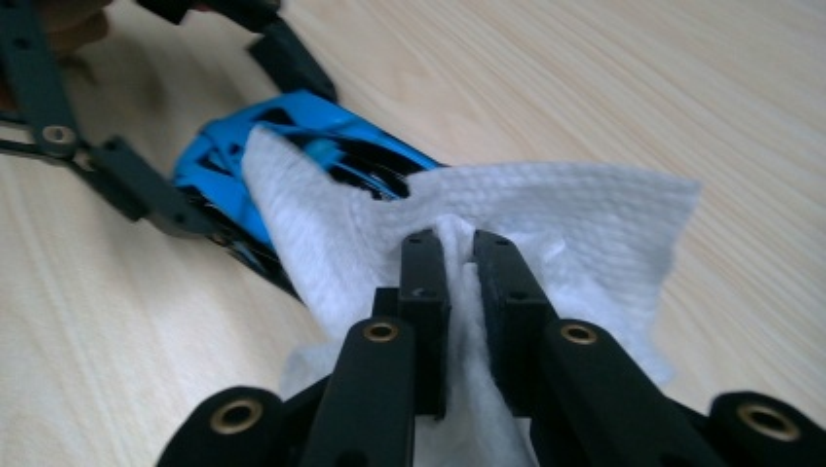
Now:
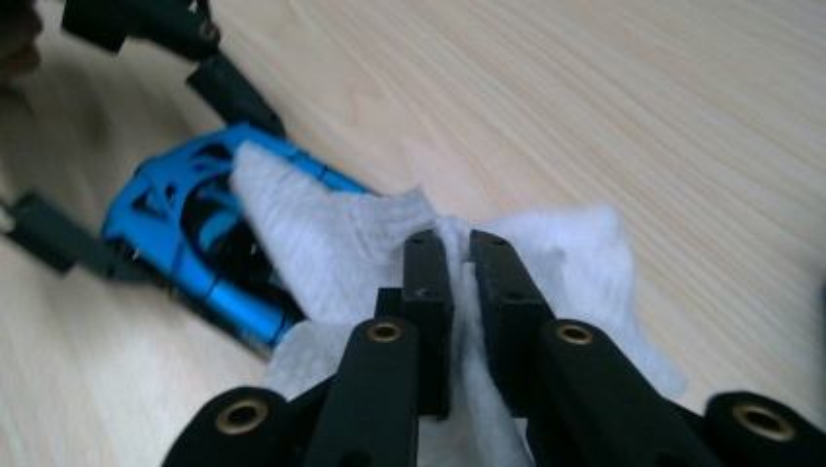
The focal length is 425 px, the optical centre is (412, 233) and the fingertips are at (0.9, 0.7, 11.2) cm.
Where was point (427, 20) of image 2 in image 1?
[470, 8]
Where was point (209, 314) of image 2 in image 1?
[266, 268]
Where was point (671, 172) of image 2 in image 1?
[712, 153]
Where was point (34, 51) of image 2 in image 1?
[103, 18]
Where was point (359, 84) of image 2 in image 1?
[405, 64]
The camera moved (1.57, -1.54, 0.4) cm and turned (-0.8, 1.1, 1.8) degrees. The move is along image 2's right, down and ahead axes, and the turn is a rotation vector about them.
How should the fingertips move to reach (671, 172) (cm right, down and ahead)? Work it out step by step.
In image 1: (712, 153)
Lens distortion: small
With the camera's turn undone = (712, 153) rotated by (0.8, -1.1, -1.8) degrees = (698, 139)
Disparity in y = 139 - 172 = -33 px
Pixels from centre = 139 - 233 = -94 px
Depth = (focal length · move down - pixels from centre · move ahead) / disparity = (425 · (-1.54) - (-94) · 0.4) / (-33) = (-654.5 - (-37.6)) / (-33) = -616.9 / (-33) = 18.7 cm
Right of the camera = (x - centre x) · depth / focal length = (671 - 412) · 18.7 / 425 = 11.4 cm
Down from the camera = (y - centre y) · depth / focal length = (172 - 233) · 18.7 / 425 = -2.7 cm
Offset = (right, down, depth) - fingertips = (11.4, -2.7, 18.7) - (0.9, 0.7, 11.2) = (10.5, -3.4, 7.5) cm
Between the fingers? no
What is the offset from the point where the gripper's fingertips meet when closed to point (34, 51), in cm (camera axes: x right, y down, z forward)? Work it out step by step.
In image 1: (103, 18)
Lens distortion: small
With the camera's turn undone = (103, 18) rotated by (0.8, -1.1, -1.8) degrees = (81, 17)
Disparity in x = 81 - 34 = 47 px
Pixels from centre = 81 - 412 = -331 px
Depth = (focal length · move right - pixels from centre · move ahead) / disparity = (425 · 1.57 - (-331) · 0.4) / 47 = (667.25 - (-132.4)) / 47 = 799.65 / 47 = 17.0 cm
Right of the camera ≈ -15.3 cm
Down from the camera ≈ -7.3 cm
Offset = (right, down, depth) - fingertips = (-15.3, -7.3, 17.0) - (0.9, 0.7, 11.2) = (-16.2, -8.0, 5.8) cm
Between the fingers? no
